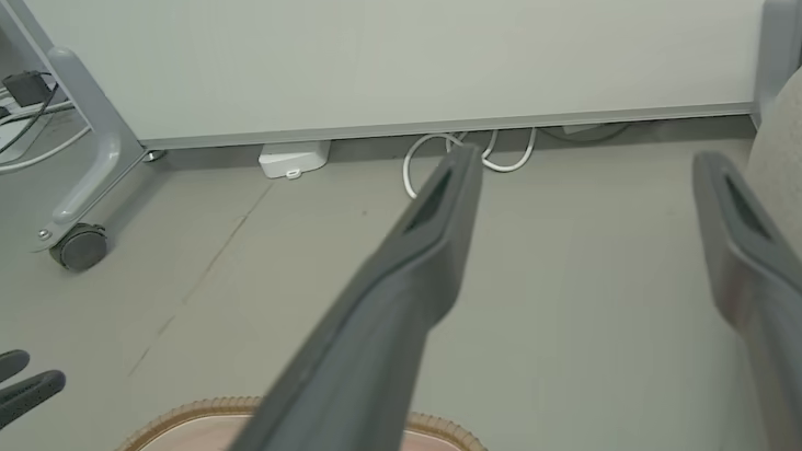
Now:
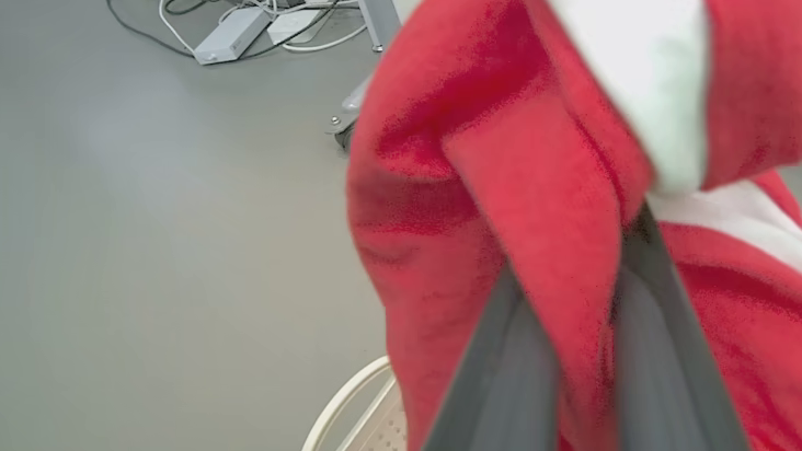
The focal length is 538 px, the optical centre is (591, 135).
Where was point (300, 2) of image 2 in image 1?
[3, 115]
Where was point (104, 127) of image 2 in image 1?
out of view
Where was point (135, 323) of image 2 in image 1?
out of view
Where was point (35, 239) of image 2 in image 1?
out of view
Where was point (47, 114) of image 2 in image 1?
out of view
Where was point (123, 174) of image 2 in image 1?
out of view
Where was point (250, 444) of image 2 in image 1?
out of view
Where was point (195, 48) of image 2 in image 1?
out of view
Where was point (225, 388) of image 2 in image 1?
out of view
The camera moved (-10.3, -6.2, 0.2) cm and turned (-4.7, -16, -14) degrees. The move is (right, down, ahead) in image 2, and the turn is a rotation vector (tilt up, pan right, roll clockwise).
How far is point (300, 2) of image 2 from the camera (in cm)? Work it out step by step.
In image 1: (3, 115)
Lens distortion: too large to triangulate
Depth ≈ 126.2 cm
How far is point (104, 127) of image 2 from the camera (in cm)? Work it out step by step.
In image 1: out of view, so can't triangulate
Depth ≈ 98.6 cm
